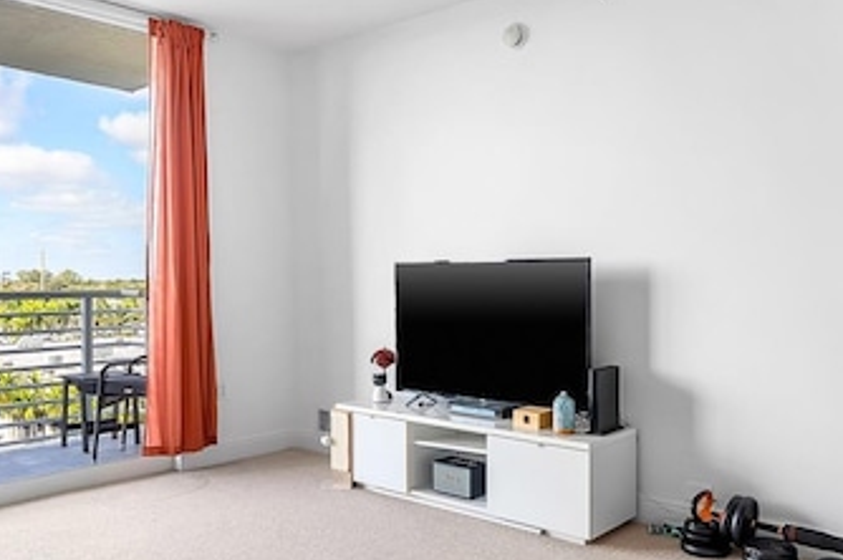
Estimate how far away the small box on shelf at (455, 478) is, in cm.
373.6
